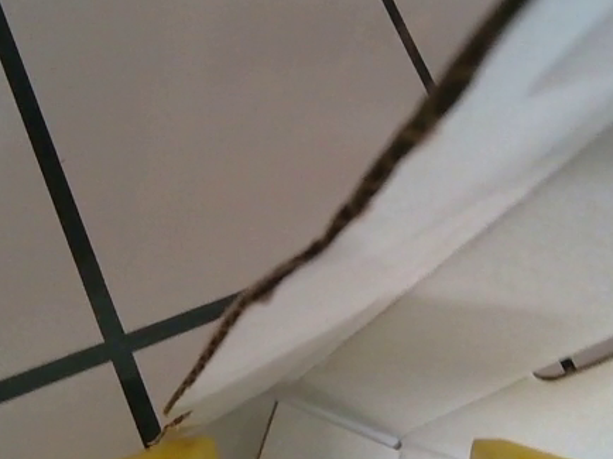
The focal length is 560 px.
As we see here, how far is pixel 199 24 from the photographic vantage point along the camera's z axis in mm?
135

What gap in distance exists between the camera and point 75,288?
0.11m

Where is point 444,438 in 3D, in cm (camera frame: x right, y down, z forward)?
(3.1, 4.6, 12.1)

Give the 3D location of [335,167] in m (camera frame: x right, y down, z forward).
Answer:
(0.007, -0.015, 0.134)

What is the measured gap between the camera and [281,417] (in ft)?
0.36

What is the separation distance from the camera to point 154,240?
0.378 feet

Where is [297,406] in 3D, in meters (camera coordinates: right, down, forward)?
(-0.002, 0.036, 0.113)

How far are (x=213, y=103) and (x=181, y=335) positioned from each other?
53 millimetres

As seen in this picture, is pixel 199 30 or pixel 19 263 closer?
pixel 19 263

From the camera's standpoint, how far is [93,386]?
0.10 m

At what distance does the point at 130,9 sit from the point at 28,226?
0.06 metres

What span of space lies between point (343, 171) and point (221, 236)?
0.112ft

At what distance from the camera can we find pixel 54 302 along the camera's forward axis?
106 millimetres

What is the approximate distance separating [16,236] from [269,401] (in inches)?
2.27

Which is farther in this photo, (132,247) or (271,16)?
(271,16)

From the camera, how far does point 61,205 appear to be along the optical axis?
0.11 metres

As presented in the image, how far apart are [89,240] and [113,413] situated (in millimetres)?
33

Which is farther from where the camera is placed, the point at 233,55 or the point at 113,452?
the point at 233,55

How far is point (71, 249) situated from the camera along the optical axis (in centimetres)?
11.0

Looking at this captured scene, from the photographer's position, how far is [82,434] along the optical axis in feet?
0.33

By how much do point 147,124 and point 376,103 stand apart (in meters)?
0.06
